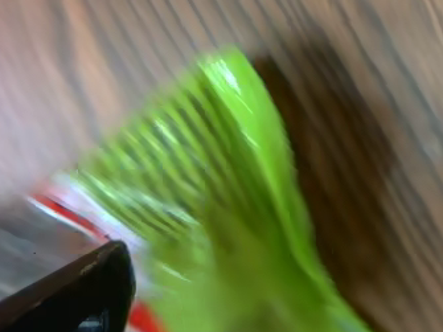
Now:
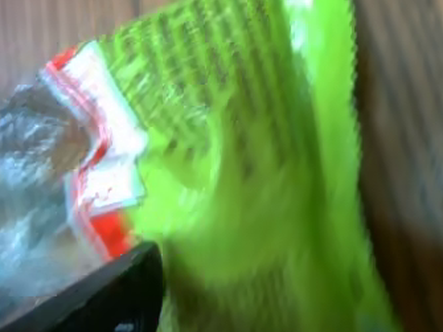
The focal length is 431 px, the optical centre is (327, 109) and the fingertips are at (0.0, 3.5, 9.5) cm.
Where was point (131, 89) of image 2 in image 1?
[118, 203]
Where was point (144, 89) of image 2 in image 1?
[129, 201]
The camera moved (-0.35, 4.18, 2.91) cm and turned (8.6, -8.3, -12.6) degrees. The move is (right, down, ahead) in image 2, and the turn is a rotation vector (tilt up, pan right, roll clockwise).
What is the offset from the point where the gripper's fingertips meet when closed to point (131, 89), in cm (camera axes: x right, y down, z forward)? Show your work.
In image 1: (118, 203)
Lens distortion: small
Corrected for the turn = (118, 203) rotated by (-8.6, 8.3, 12.6) degrees = (163, 224)
Shift in y = 224 - 89 = 135 px
Pixels from centre = 224 - 109 = 115 px
Depth = (focal length * move down - pixels from centre * move ahead) / shift = (431 * 4.18 - 115 * 2.91) / 135 = (1801.58 - 334.65) / 135 = 1466.93 / 135 = 10.9 cm
Right of the camera = (x - centre x) * depth / focal length = (131 - 327) * 10.9 / 431 = -5.0 cm
Down from the camera = (y - centre y) * depth / focal length = (89 - 109) * 10.9 / 431 = -0.5 cm
Offset = (right, down, depth) - fingertips = (-5.0, -0.5, 10.9) - (0.0, 3.5, 9.5) = (-5.0, -4.0, 1.4) cm
Between the fingers? no
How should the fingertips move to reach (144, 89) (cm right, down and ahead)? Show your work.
In image 1: (129, 201)
Lens distortion: small
Corrected for the turn = (129, 201) rotated by (-8.6, 8.3, 12.6) degrees = (173, 225)
Shift in y = 225 - 89 = 136 px
Pixels from centre = 225 - 109 = 116 px
Depth = (focal length * move down - pixels from centre * move ahead) / shift = (431 * 4.18 - 116 * 2.91) / 136 = (1801.58 - 337.56) / 136 = 1464.02 / 136 = 10.8 cm
Right of the camera = (x - centre x) * depth / focal length = (144 - 327) * 10.8 / 431 = -4.6 cm
Down from the camera = (y - centre y) * depth / focal length = (89 - 109) * 10.8 / 431 = -0.5 cm
Offset = (right, down, depth) - fingertips = (-4.6, -0.5, 10.8) - (0.0, 3.5, 9.5) = (-4.6, -4.0, 1.3) cm
Between the fingers? no
